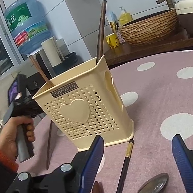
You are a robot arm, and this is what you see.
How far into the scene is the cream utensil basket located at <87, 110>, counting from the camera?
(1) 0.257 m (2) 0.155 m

1

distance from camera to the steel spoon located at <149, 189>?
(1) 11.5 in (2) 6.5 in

2

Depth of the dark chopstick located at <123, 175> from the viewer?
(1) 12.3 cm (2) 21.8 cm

2

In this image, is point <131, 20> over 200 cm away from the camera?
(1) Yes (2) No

2

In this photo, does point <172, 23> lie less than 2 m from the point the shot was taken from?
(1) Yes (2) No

1

